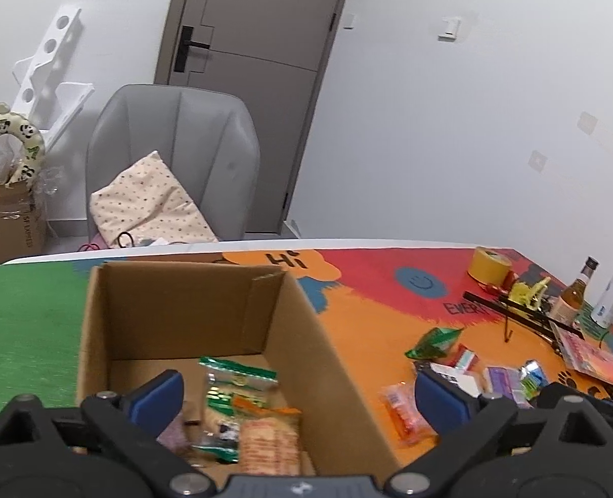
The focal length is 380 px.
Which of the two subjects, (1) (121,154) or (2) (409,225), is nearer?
(1) (121,154)

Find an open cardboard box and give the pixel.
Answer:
[183, 311]

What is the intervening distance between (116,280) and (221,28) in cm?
173.8

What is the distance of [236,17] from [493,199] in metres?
1.435

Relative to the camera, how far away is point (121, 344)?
0.925ft

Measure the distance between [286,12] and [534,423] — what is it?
204.1 cm

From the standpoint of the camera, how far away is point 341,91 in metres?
1.789

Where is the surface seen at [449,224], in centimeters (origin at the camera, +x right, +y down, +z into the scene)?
(48.9, -9.2, 122.9)

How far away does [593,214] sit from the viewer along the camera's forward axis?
2.549ft

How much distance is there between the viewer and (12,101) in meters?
1.217

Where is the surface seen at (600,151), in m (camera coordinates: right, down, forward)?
(0.771, -0.278, 0.746)

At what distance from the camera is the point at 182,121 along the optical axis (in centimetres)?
96.8

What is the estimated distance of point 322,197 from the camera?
1.940m

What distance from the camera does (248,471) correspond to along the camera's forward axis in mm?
199

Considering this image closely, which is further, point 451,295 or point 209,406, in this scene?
point 451,295

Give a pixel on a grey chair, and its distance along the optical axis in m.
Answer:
(173, 159), 0.986 m

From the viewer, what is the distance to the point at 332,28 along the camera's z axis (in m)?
1.811

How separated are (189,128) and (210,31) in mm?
939

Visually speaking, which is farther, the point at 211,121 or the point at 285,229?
the point at 285,229
